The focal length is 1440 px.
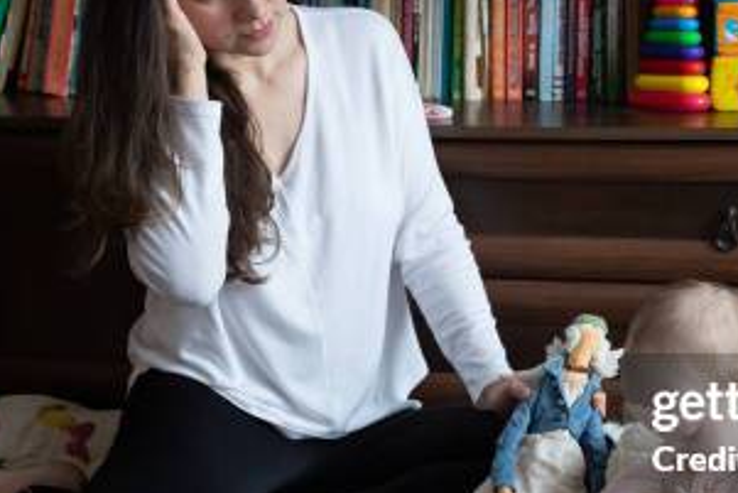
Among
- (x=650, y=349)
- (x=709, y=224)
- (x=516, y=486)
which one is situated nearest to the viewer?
(x=650, y=349)

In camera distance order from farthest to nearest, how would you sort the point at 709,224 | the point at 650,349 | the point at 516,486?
the point at 709,224 → the point at 516,486 → the point at 650,349

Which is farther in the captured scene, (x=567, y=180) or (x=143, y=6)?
(x=567, y=180)

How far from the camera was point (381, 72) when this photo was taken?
1.67 metres

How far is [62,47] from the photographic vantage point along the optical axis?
2.25 metres

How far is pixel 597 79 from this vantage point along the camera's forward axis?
7.27 feet

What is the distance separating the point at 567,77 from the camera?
7.27ft

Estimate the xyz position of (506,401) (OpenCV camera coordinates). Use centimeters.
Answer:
(15, 17, 154)

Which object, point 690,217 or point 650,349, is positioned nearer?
point 650,349

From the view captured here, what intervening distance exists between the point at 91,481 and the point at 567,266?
2.44 ft

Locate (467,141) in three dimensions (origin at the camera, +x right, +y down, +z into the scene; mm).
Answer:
(136, -146, 1983)

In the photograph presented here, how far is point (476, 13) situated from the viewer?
220 centimetres

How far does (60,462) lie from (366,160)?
1.75 ft

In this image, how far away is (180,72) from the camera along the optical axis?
150 centimetres

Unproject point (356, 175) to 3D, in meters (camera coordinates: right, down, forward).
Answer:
(-0.01, -0.08, 1.62)

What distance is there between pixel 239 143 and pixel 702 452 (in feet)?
2.14

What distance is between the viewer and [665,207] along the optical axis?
6.40 ft

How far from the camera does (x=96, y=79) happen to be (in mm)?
1546

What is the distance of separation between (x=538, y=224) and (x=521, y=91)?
0.99 feet

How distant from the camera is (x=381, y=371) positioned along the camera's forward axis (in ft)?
5.60

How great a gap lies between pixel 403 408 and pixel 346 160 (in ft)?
1.04

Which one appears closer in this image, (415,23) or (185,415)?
(185,415)

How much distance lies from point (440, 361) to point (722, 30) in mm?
632
